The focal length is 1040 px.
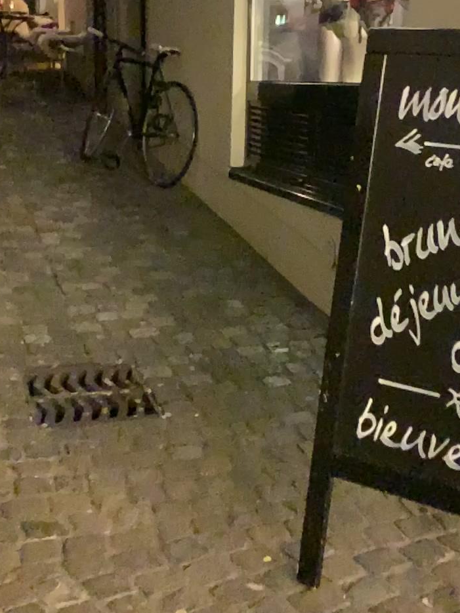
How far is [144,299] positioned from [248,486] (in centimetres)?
167

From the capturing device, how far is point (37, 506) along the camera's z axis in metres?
2.67

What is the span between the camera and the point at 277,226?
4.55 meters

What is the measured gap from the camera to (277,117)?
188 inches

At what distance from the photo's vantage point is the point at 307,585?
234 centimetres

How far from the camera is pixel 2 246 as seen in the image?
496cm

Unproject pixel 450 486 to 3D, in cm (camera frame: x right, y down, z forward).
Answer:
(45, 37, 213)

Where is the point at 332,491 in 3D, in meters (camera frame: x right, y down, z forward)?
(0.26, 0.48, 2.71)

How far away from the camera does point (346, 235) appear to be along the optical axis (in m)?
2.25

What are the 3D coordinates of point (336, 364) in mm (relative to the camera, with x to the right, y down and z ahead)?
(232, 124, 2264)

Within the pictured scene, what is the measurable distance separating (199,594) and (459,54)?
1283 mm

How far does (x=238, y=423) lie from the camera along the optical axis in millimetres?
3186

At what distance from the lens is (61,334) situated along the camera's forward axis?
12.8 ft

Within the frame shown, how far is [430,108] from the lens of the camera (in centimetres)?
216
